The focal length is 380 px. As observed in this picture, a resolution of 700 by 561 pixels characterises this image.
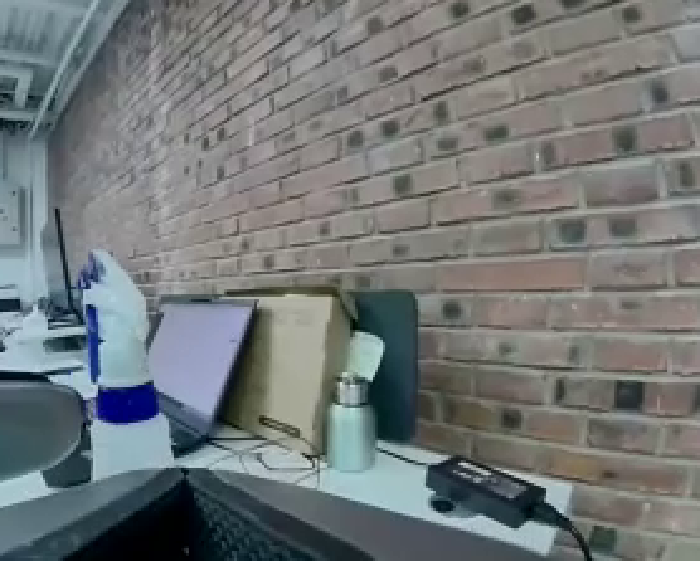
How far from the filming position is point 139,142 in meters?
1.308

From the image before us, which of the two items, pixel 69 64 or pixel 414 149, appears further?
pixel 69 64

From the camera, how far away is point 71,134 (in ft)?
6.124

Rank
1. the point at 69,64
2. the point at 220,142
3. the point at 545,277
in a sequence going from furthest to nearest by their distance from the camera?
the point at 69,64, the point at 220,142, the point at 545,277

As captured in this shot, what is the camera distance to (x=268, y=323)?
63.4 cm

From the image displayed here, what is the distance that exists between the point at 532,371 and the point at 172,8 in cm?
155.1

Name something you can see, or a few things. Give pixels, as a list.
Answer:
- spray bottle (117, 358)

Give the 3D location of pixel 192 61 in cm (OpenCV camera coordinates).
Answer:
(-46.6, -73.6, 107.5)

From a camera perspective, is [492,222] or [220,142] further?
[220,142]

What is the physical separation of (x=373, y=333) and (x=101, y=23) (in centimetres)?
202.6

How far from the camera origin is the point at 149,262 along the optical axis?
1.285 m

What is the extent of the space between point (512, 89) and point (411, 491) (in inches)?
23.72

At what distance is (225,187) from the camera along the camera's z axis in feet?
3.317

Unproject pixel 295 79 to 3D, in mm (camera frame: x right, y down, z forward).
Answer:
(-101, -475, 846)

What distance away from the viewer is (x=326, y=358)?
560 millimetres

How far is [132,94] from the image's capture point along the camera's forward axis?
1.343 metres

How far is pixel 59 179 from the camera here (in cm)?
205.0

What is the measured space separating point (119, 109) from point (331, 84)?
4.021 ft
